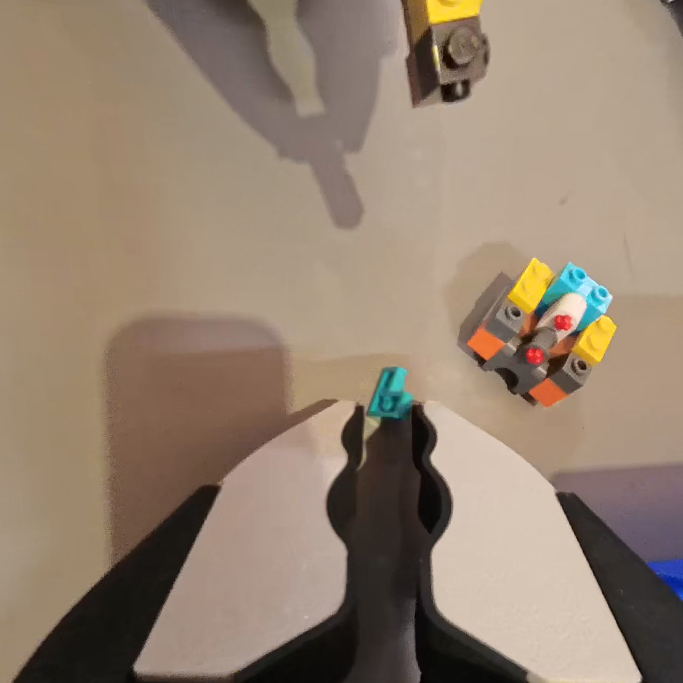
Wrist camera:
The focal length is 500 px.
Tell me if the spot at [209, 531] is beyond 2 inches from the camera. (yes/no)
yes
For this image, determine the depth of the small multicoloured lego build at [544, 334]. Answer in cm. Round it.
about 14 centimetres
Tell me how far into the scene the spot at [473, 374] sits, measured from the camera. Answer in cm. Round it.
about 15 centimetres
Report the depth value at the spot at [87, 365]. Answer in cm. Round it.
about 14 centimetres
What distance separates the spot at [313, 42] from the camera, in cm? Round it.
about 18 centimetres
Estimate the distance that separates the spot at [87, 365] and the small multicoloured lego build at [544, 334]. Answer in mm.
about 126 millimetres
